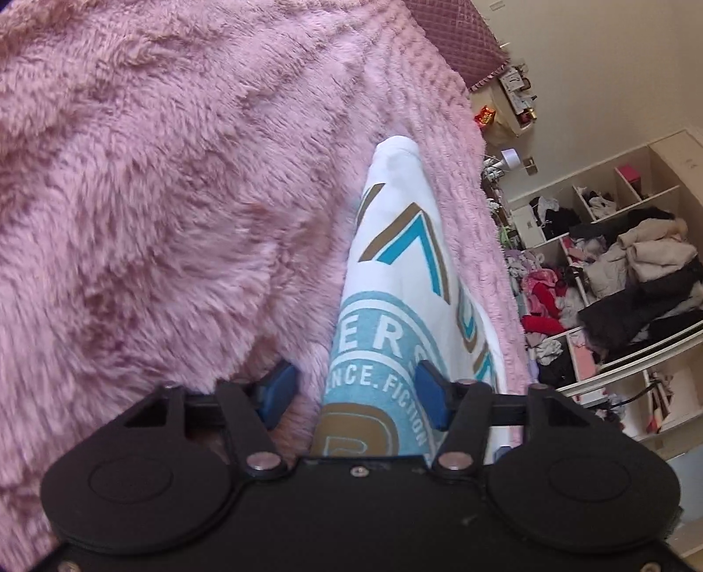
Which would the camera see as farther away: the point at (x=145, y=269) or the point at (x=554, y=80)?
The point at (x=554, y=80).
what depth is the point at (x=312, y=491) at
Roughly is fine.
51 millimetres.
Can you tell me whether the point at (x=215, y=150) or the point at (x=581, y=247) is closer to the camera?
The point at (x=215, y=150).
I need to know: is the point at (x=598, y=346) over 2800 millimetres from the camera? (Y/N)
N.
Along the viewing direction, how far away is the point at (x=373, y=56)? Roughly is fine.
542 millimetres.
